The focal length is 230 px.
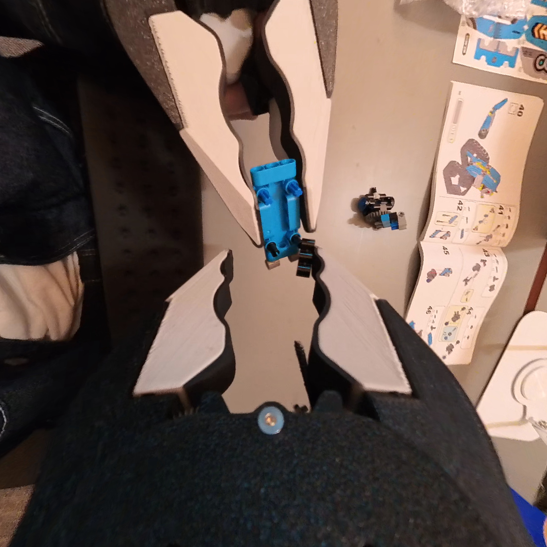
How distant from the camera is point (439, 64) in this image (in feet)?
0.861

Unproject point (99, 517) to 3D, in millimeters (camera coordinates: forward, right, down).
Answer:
(39, -30, 41)

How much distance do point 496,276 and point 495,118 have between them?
0.200m

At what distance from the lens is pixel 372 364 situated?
0.068 m

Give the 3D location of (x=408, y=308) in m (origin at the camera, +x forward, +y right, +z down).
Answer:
(0.320, 0.189, 0.049)

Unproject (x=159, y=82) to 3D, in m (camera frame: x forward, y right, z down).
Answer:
(0.095, -0.047, -0.079)

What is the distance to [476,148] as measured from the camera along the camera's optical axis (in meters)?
0.287

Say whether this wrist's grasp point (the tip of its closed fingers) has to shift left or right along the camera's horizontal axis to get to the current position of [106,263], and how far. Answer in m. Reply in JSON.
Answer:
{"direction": "left", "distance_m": 0.167}

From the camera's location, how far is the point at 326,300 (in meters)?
0.095

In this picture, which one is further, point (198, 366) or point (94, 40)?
point (94, 40)

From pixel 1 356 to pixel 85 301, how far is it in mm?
92

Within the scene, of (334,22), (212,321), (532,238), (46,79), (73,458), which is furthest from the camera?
(532,238)

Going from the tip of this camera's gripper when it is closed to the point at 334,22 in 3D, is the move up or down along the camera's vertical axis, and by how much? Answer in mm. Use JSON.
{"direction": "up", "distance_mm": 100}

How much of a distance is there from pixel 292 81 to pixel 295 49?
1.3cm

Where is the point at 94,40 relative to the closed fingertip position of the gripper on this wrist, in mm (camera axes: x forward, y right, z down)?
(15, -130, -155)

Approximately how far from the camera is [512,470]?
429 millimetres

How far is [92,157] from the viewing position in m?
0.209

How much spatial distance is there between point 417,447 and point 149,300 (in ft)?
0.845

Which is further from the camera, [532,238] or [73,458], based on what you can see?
[532,238]

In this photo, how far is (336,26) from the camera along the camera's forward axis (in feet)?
0.346

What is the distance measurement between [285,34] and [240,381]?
33.2 cm

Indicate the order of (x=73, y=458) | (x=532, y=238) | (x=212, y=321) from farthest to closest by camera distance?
(x=532, y=238) → (x=212, y=321) → (x=73, y=458)

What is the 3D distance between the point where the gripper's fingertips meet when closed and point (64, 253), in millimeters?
263

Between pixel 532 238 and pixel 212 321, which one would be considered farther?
pixel 532 238

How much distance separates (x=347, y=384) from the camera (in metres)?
0.064

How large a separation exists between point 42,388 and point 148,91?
281 mm

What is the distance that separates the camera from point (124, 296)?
0.241 meters
